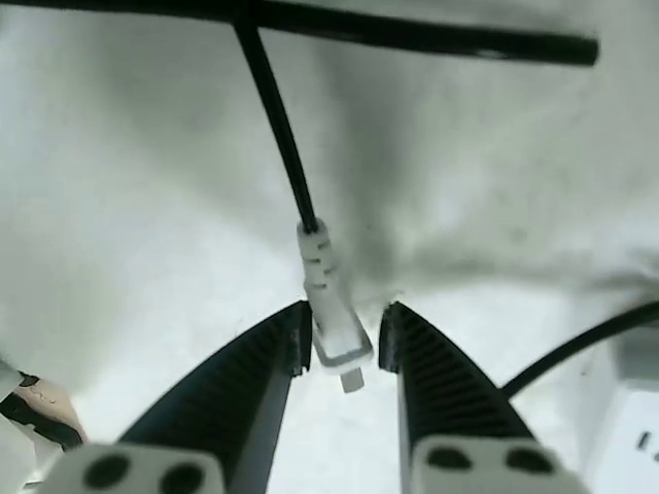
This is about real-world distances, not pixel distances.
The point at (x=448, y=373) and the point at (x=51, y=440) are 20.5 centimeters apart.
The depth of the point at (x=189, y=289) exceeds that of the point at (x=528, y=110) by 5.5 centimeters.
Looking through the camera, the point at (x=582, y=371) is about 12.7 centimeters away.
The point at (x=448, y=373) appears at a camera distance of 10.0 centimeters.
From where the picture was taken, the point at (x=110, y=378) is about 18.9 centimeters away.
